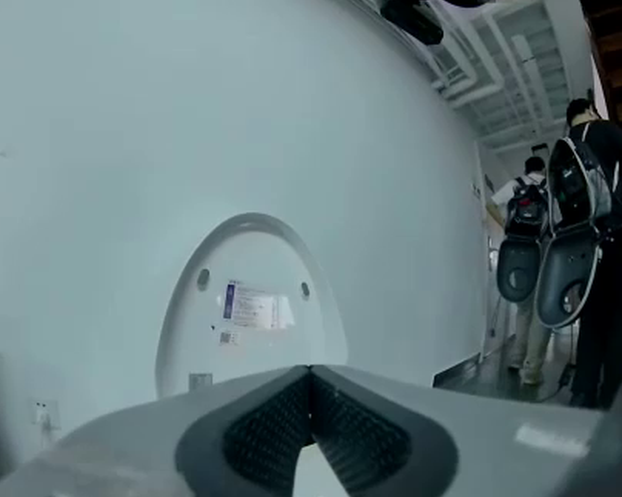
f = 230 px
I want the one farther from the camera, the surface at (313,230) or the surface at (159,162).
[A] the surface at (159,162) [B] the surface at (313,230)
[B]
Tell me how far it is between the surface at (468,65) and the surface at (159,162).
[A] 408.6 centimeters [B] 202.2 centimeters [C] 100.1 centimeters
[B]
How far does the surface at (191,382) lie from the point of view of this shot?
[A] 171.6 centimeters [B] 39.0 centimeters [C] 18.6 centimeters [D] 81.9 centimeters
[B]
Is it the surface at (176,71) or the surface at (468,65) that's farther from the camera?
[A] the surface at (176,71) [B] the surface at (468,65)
[B]
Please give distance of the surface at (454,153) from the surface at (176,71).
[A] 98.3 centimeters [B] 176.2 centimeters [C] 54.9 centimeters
[B]
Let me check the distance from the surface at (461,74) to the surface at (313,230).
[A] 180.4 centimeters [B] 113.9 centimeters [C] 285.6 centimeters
[A]
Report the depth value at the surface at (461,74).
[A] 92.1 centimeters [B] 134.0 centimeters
[B]
